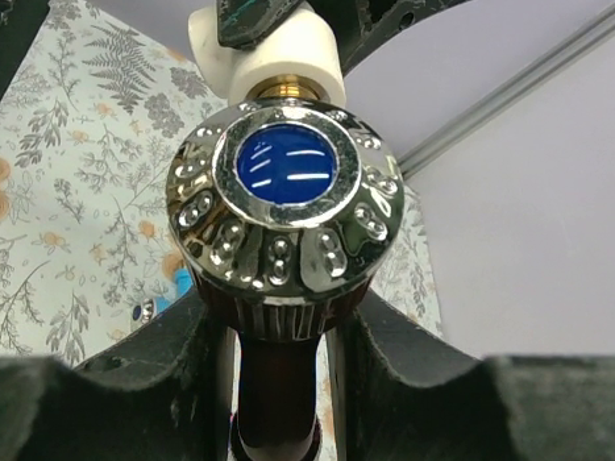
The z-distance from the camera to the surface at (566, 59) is 82.4 centimeters.
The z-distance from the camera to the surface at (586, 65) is 80.7 centimeters.
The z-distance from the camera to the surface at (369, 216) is 7.7 centimeters.
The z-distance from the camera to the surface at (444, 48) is 83.0 centimeters.
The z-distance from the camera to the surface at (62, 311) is 47.3 centimeters.
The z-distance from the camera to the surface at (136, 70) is 67.8 centimeters.
